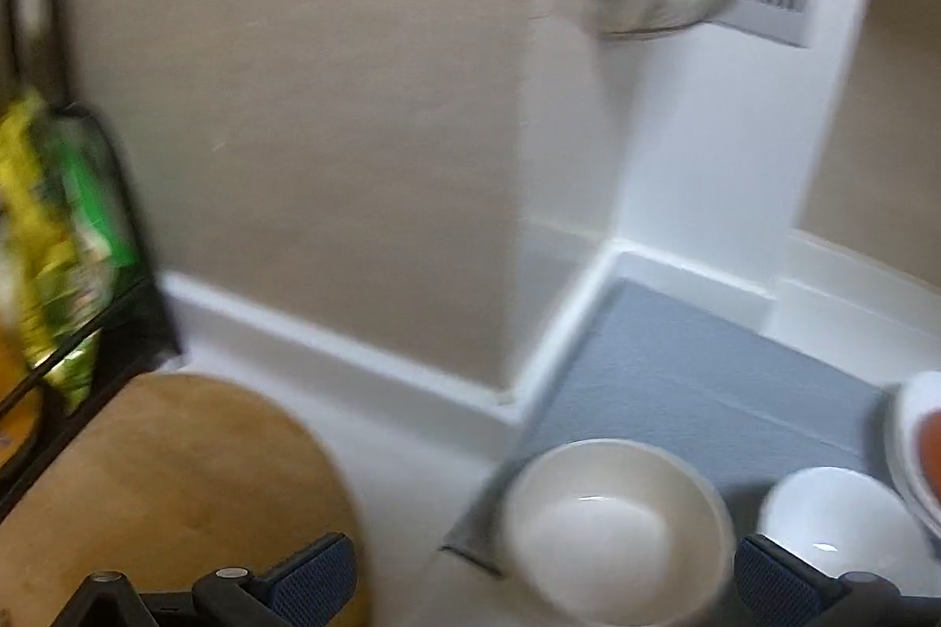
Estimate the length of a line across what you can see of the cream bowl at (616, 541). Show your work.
Real size ≈ 12.2 cm
Edges: (526, 465), (708, 609)
Apparent size = √((708 − 526)² + (609 − 465)²) = 232 px
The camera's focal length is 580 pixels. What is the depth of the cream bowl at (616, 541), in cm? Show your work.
Distance = focal length × real size / apparent size = 580 × 12.2 / 232 = 30.5 cm
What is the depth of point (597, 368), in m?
0.421
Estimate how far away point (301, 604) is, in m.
0.108
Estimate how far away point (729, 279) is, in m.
0.475
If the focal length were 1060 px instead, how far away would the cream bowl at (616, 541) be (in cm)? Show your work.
Distance = focal length × real size / apparent size = 1060 × 12.2 / 232 = 55.7 cm
